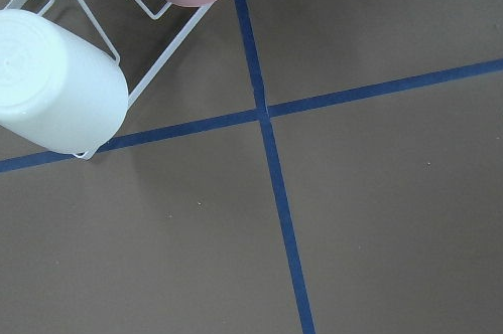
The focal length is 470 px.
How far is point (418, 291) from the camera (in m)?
0.383
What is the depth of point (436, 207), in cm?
38.6
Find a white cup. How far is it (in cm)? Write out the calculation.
Position in the image: (28, 73)
Opposite edges: (14, 131), (68, 31)
Span in the image = √((68 - 14)² + (131 - 31)²) = 114 px
Real span ≈ 6.0 cm
Depth = focal length · real span / span in the image = 470 · 6.0 / 114 = 24.7 cm
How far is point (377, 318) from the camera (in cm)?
38.2
